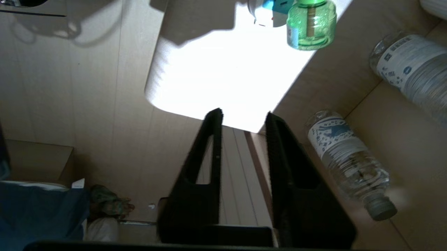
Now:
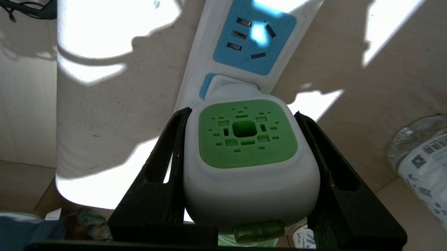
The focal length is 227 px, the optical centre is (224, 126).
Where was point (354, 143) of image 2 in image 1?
[349, 54]
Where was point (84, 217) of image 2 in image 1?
[98, 194]
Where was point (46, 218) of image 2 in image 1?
[72, 186]
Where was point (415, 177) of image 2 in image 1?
[386, 67]
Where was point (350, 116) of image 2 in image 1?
[346, 32]
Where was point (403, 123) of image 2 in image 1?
[379, 38]
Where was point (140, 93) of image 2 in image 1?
[225, 14]
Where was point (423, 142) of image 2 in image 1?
[390, 45]
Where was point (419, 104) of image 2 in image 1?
[387, 23]
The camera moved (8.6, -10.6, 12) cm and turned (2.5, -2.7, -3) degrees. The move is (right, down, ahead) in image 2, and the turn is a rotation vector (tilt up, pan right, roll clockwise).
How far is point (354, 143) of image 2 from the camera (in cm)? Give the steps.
Match in image 1: (349, 54)
Lens distortion: small
Corrected for the turn = (349, 54) rotated by (-2.5, 2.7, 3) degrees = (365, 70)
Shift in y = 70 - 143 = -73 px
Pixels from centre = 70 - 126 = -56 px
Depth = (focal length * move down - pixels from centre * move ahead) / shift = (227 * (-10.6) - (-56) * 12) / (-73) = (-2406.2 - (-672)) / (-73) = -1734.2 / (-73) = 23.8 cm
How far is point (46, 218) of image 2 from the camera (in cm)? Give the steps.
Match in image 1: (72, 186)
Lens distortion: small
Corrected for the turn = (72, 186) rotated by (-2.5, 2.7, 3) degrees = (82, 187)
Shift in x = 82 - 46 = 36 px
Pixels from centre = 82 - 224 = -142 px
Depth = (focal length * move right - pixels from centre * move ahead) / shift = (227 * 8.6 - (-142) * 12) / 36 = (1952.2 - (-1704)) / 36 = 3656.2 / 36 = 101.6 cm
